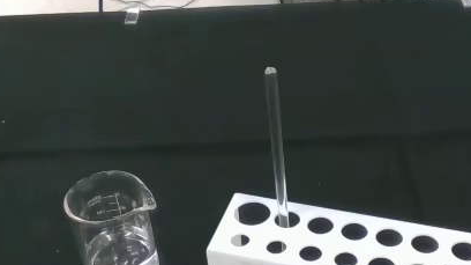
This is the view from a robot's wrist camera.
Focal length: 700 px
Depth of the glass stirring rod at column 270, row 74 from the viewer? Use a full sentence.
The glass stirring rod at column 270, row 74 has a depth from the camera of 47.2 cm.
